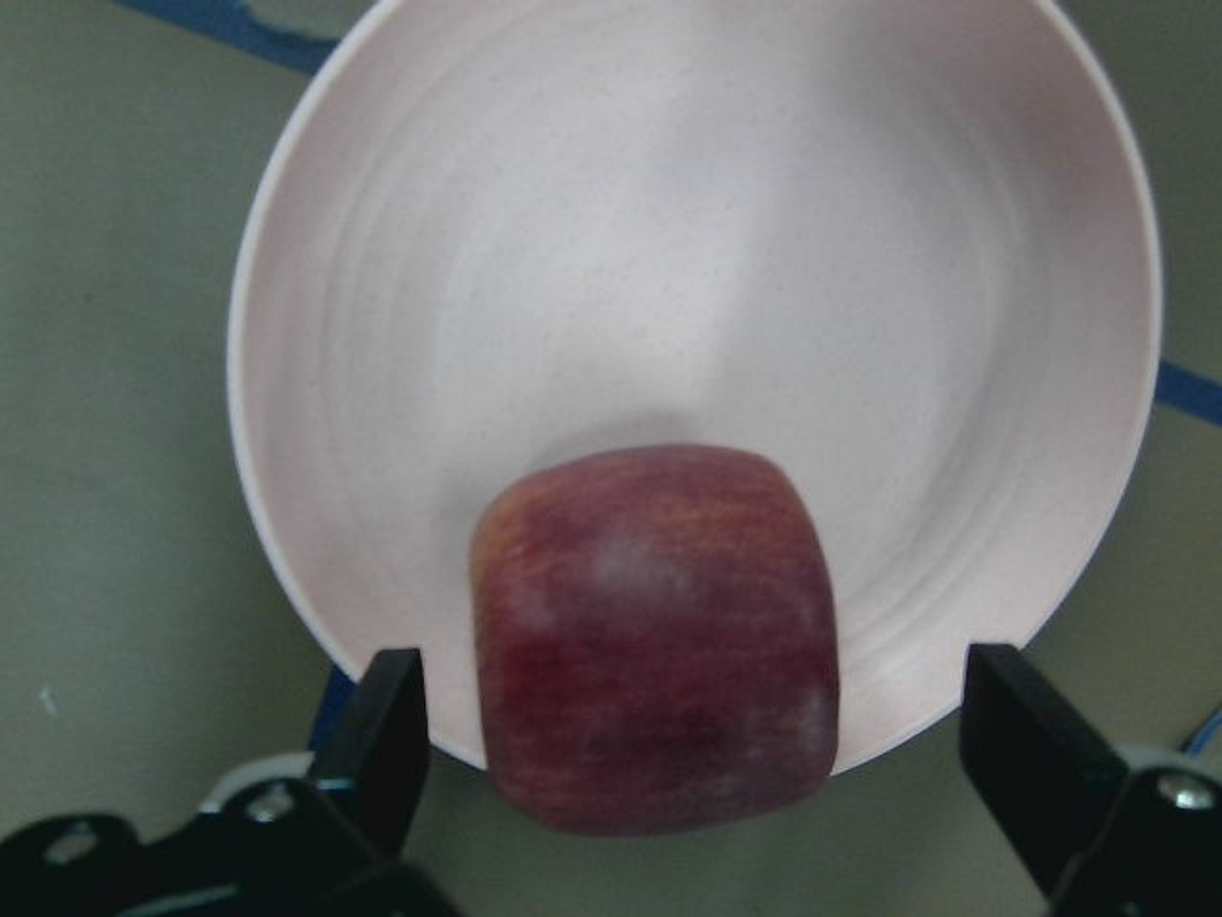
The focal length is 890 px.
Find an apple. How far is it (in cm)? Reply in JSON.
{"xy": [652, 587], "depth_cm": 15.1}
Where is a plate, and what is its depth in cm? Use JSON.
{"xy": [833, 237], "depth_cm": 20.3}
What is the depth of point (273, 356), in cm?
17.7
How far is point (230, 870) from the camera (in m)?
0.089
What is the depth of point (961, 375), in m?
0.215
